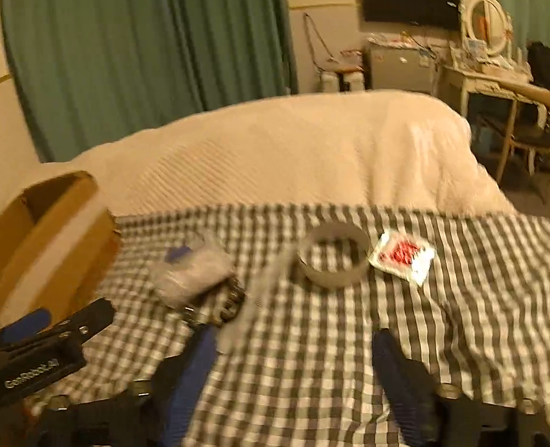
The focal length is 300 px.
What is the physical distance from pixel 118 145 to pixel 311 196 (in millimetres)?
594

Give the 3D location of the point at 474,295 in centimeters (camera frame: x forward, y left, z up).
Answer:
(24.3, -20.1, -6.8)

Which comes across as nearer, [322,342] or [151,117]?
[322,342]

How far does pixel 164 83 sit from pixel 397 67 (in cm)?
161.9

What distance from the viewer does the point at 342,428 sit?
182 mm

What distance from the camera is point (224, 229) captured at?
1.340ft

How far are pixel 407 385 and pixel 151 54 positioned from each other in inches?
89.36

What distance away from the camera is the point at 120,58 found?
4.631 feet

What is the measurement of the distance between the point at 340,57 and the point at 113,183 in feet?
6.010

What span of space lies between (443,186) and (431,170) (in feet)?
0.127

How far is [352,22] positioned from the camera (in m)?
1.727

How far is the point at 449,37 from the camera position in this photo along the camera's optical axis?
157.6 centimetres

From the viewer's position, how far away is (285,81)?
2150mm

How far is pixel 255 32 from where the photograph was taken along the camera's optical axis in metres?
1.936

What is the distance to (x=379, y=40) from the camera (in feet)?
5.597

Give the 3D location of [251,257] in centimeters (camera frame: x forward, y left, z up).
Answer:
(36.5, 2.9, -4.2)

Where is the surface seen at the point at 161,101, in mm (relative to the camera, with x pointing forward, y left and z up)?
(1897, 822, 891)

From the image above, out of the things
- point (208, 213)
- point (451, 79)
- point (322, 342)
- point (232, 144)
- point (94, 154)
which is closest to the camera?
point (322, 342)

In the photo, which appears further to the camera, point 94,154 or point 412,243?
point 94,154

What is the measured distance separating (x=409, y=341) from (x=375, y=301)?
0.060 metres

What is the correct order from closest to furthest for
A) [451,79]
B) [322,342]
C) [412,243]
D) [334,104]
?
[322,342]
[412,243]
[334,104]
[451,79]

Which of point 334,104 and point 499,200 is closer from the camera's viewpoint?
point 499,200

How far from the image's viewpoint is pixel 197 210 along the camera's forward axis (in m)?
0.441
